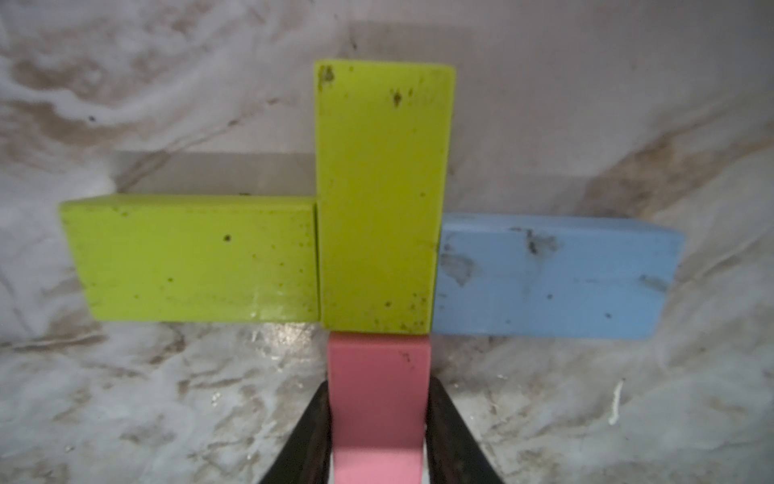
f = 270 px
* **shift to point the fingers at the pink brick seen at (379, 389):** 0.1 centimetres to the left / 1.9 centimetres up
